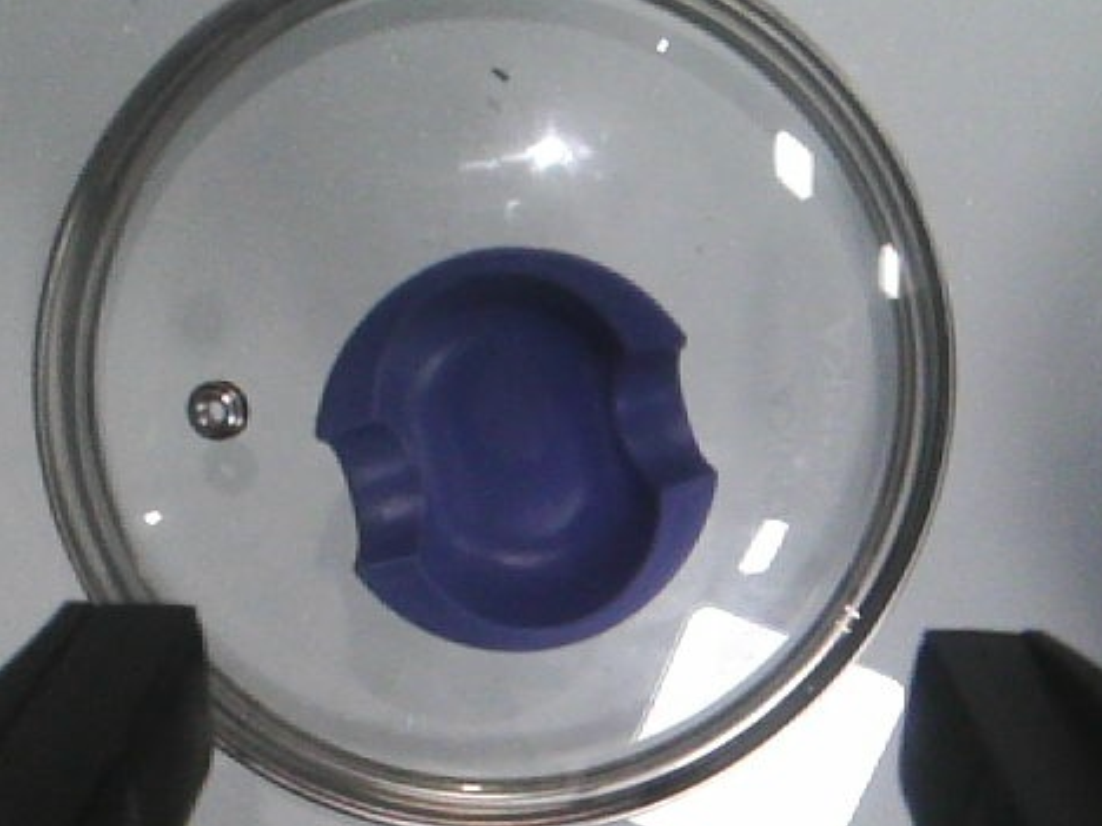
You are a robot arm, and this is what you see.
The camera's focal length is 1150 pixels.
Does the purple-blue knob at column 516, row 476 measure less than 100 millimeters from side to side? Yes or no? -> yes
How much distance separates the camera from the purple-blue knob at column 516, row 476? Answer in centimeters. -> about 18.1 centimeters
